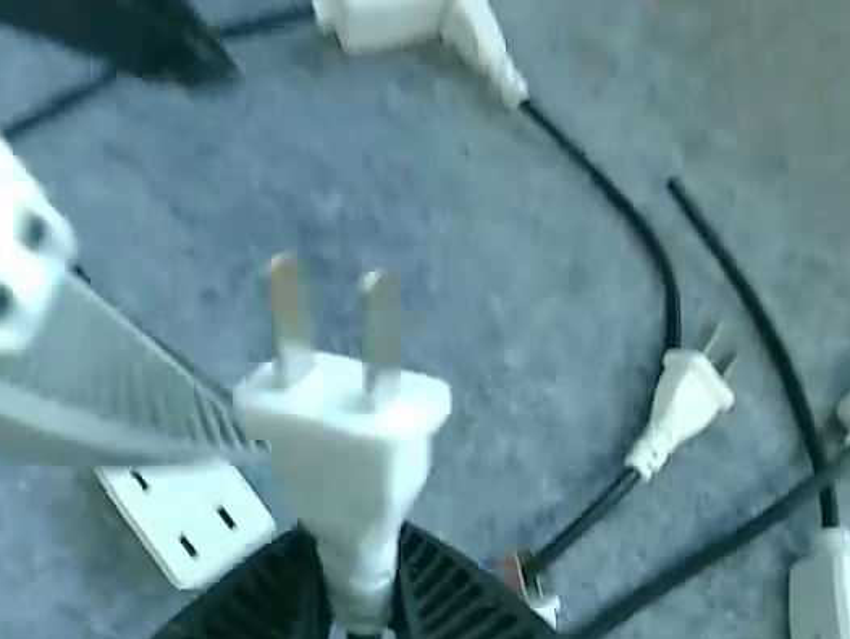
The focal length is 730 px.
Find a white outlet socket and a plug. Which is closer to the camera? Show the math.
White outlet socket: pixel (197, 516), depth ≈ 19.1 cm
Plug: pixel (348, 427), depth ≈ 9.4 cm
Depths: 9.4 < 19.1
Answer: plug
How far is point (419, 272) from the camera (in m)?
0.234
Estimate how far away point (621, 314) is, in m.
0.237
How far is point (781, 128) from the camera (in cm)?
26.4
